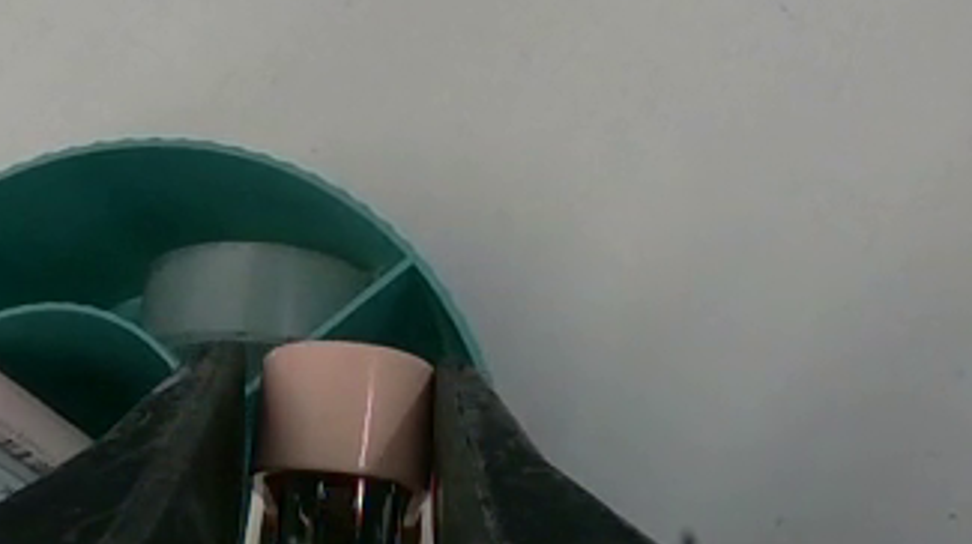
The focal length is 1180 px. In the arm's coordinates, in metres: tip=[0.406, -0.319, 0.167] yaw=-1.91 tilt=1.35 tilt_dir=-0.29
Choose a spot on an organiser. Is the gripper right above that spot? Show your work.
Organiser: pixel (34, 264)
Spot straight below the gripper: (335, 392)
Error right in the picture ≈ -0.083 m
Error up in the picture ≈ 0.058 m
Picture right, in the arm's axes = (cos(yaw), sin(yaw)) = (cos(-1.91), sin(-1.91)) = (-0.333, -0.943)
Picture up, in the arm's axes = (-sin(yaw), cos(yaw)) = (0.943, -0.333)
Move = error right × picture right + error up × picture up = -0.083 × (-0.333, -0.943) + 0.058 × (0.943, -0.333) = (0.082, 0.059) m
Goal = tip + move = (0.406, -0.319) + (0.082, 0.059) = (0.488, -0.260) m
Distance to move = √(0.082² + 0.059²) = 0.101 m
Lined up (within 0.02 m)? 0.101 ≥ 0.02, so no
